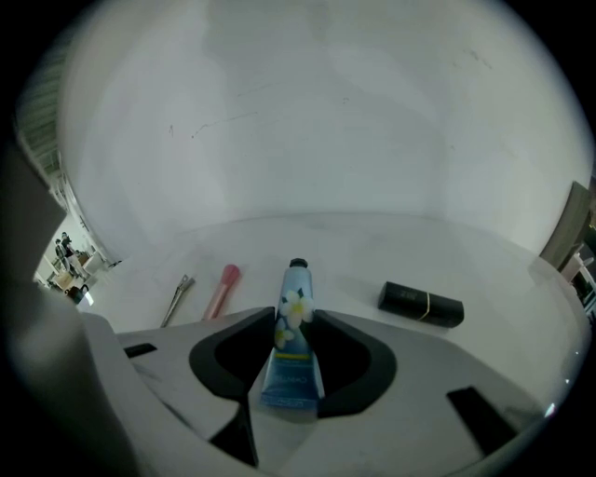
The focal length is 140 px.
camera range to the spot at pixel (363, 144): 162 mm
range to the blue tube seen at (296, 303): 100 mm
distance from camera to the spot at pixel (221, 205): 258 mm
